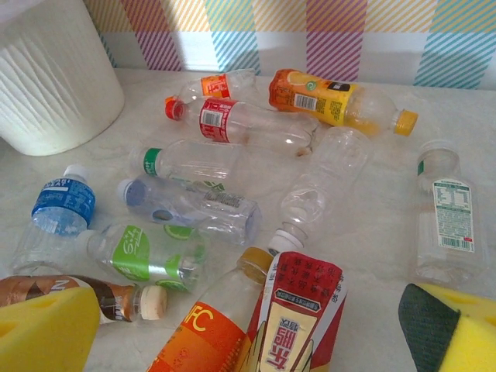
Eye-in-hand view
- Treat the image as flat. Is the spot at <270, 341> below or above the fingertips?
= Below
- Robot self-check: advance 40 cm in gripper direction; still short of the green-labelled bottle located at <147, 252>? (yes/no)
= No
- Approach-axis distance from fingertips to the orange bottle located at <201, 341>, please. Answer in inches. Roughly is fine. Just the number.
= 3
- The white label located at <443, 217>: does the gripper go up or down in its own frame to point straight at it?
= down
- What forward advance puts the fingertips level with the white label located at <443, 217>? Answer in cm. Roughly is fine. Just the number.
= 16
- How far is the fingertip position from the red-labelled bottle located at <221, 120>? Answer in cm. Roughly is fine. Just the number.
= 35
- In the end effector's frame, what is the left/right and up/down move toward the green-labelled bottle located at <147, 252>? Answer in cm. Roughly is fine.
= 10 to the left; 11 down
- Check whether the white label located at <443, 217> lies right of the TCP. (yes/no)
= Yes
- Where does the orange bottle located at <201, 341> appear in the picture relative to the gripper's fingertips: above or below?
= Below
